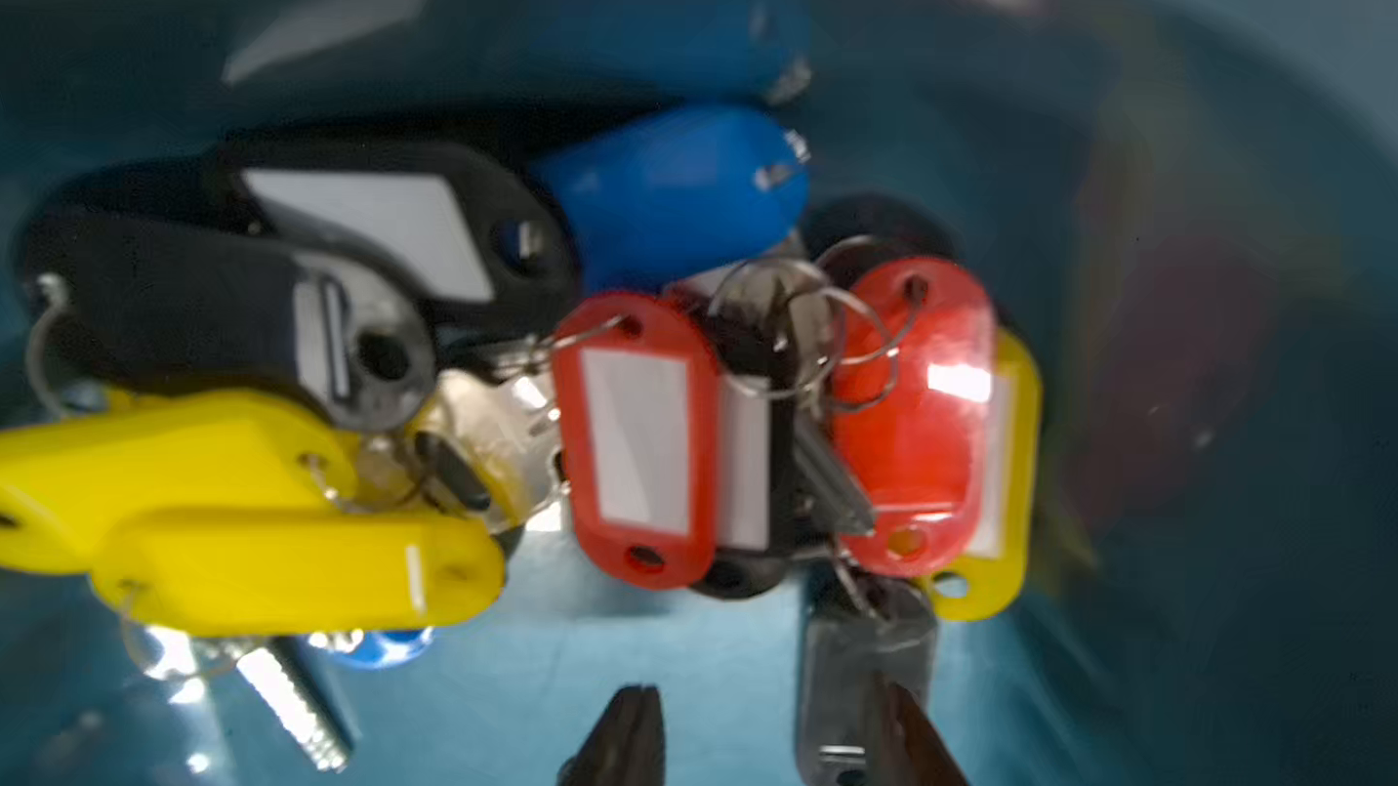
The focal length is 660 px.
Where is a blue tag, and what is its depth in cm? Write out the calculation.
Pixel: (678, 192)
Edge pixels: (571, 235), (803, 148)
Span in pixels = sqrt((803 - 571)^2 + (235 - 148)^2) = 248 px
Real span ≈ 2.8 cm
Distance = focal length * real span / span in pixels = 660 * 2.8 / 248 = 7.5 cm
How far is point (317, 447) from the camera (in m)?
0.079
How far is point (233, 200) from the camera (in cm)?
7.2
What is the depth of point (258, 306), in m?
0.073
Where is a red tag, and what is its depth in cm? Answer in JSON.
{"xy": [633, 359], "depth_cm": 7.7}
